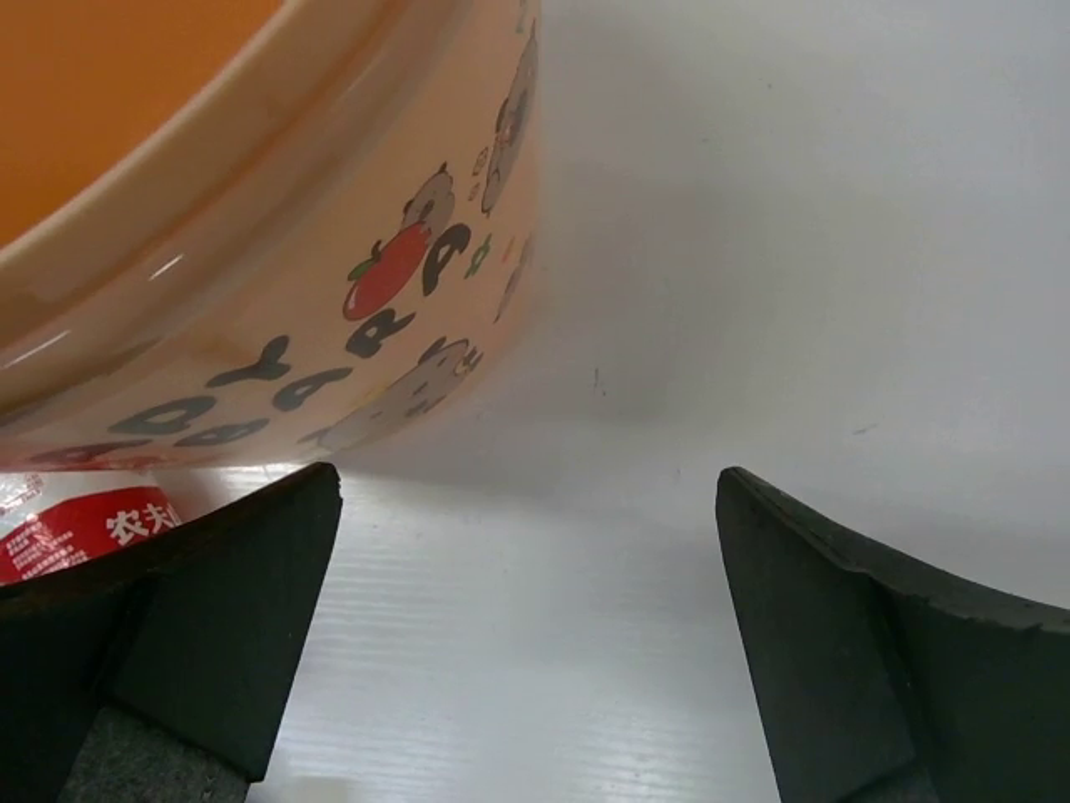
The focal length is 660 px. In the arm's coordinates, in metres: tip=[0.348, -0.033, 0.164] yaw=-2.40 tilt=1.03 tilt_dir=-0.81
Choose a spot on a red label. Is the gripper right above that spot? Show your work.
Red label: pixel (67, 536)
Spot straight below the gripper: (549, 492)
Error right in the image ≈ -0.175 m
Error up in the image ≈ -0.019 m
Image right, in the arm's axes = (cos(yaw), sin(yaw)) = (cos(-2.40), sin(-2.40)) = (-0.737, -0.675)
Image up, in the arm's axes = (-sin(yaw), cos(yaw)) = (0.675, -0.737)
Move = error right × image right + error up × image up = -0.175 × (-0.737, -0.675) + (-0.019) × (0.675, -0.737) = (0.116, 0.132) m
Target = tip + move = (0.348, -0.033) + (0.116, 0.132) = (0.464, 0.099) m
Length of the move = √(0.116² + 0.132²) = 0.176 m
Lined up (within 0.02 m)? 0.176 ≥ 0.02, so no
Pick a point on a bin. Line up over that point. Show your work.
Bin: pixel (251, 251)
Spot straight below the gripper: (549, 492)
Error right in the image ≈ -0.031 m
Error up in the image ≈ 0.027 m
Image right, in the arm's axes = (cos(yaw), sin(yaw)) = (cos(-2.40), sin(-2.40)) = (-0.737, -0.675)
Image up, in the arm's axes = (-sin(yaw), cos(yaw)) = (0.675, -0.737)
Move = error right × image right + error up × image up = -0.031 × (-0.737, -0.675) + 0.027 × (0.675, -0.737) = (0.041, 0.001) m
Target = tip + move = (0.348, -0.033) + (0.041, 0.001) = (0.389, -0.032) m
Length of the move = √(0.041² + 0.001²) = 0.041 m
Lined up to begin with (within 0.02 m)? 0.041 ≥ 0.02, so no
